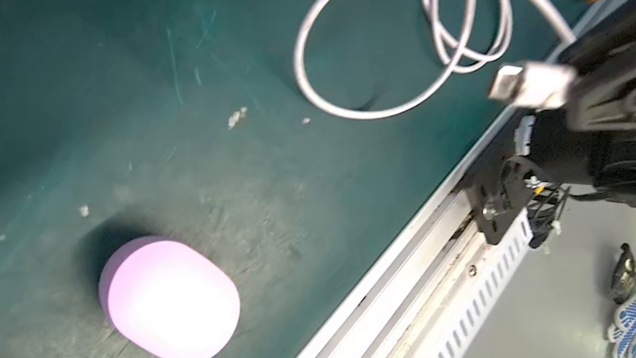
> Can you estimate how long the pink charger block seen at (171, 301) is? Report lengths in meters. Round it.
~0.06m
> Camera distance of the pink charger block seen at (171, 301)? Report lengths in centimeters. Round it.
~18cm
